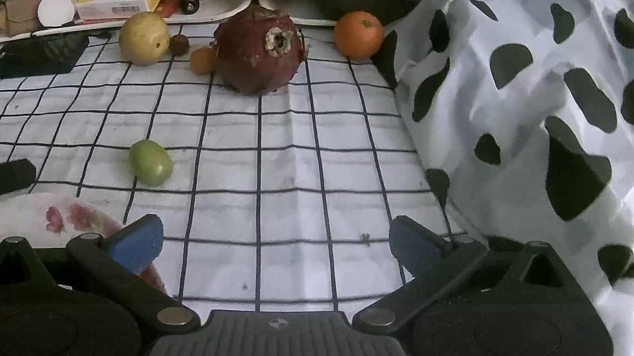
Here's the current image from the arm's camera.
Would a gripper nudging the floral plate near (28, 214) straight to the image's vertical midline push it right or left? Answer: right
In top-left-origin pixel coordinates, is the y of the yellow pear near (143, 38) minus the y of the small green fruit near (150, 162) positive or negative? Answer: negative
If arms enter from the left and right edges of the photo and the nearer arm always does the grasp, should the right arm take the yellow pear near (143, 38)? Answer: no
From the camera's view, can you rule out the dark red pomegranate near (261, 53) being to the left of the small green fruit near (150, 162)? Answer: yes
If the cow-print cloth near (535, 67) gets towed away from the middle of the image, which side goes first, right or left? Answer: right
